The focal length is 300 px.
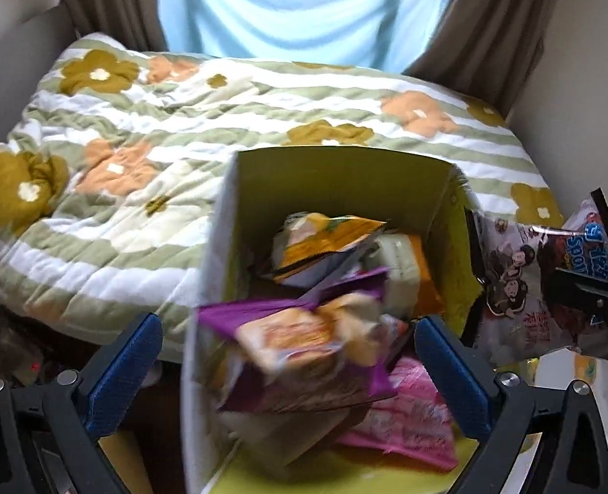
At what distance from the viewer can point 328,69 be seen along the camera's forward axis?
1083mm

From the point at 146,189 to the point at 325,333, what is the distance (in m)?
0.65

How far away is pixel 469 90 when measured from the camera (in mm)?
1187

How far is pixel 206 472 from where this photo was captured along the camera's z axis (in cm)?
16.6

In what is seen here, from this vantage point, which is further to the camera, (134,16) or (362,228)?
(134,16)

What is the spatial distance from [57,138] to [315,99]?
0.87 meters

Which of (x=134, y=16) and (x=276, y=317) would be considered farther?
(x=134, y=16)

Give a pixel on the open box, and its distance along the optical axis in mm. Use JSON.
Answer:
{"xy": [339, 176], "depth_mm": 328}

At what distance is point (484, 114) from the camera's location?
1.09m

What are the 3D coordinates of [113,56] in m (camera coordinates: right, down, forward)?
(-0.734, -0.732, 0.811)

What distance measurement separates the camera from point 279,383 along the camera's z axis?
170 millimetres

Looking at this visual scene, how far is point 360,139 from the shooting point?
2.876 feet

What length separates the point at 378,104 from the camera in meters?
1.01

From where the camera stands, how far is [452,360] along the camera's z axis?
0.09 meters

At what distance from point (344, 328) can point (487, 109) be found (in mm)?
1457

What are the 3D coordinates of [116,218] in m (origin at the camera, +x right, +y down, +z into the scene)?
(-0.443, -0.064, 0.609)

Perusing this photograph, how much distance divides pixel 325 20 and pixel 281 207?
1.20 m

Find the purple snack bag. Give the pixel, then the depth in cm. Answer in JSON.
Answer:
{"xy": [310, 346], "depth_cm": 17.5}

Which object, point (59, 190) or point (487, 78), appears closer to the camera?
point (59, 190)
